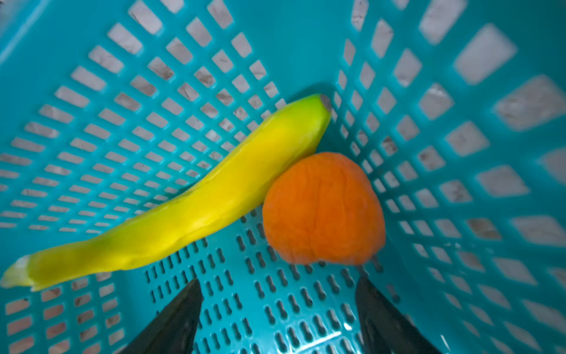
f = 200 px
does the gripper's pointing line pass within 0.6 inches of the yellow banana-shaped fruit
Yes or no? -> no
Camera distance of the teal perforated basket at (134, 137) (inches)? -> 4.4 inches
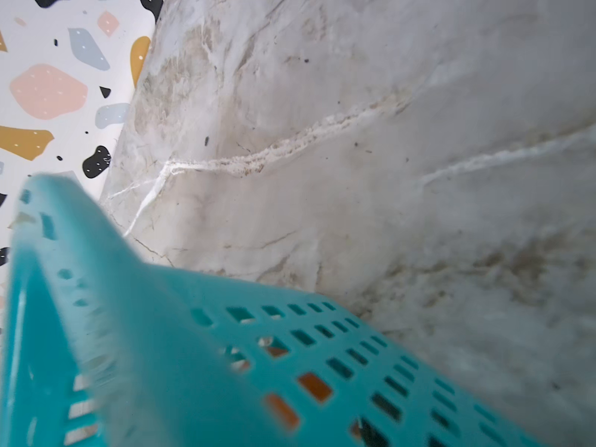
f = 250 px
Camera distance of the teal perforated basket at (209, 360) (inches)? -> 1.6 inches
